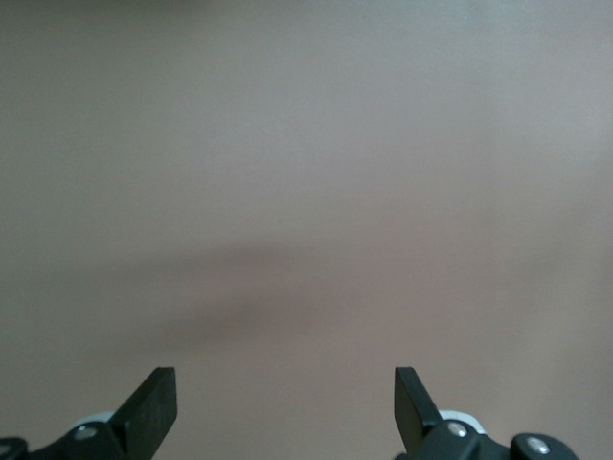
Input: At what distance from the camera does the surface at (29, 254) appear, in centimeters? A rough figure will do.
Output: About 44 cm
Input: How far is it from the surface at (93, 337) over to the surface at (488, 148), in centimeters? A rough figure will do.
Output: About 60 cm
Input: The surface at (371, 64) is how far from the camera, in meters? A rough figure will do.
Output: About 0.49 m
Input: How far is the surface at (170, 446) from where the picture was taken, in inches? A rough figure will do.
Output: About 20 in
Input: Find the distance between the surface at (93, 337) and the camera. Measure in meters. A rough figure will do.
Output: About 0.47 m
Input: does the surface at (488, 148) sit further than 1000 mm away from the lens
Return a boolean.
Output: False
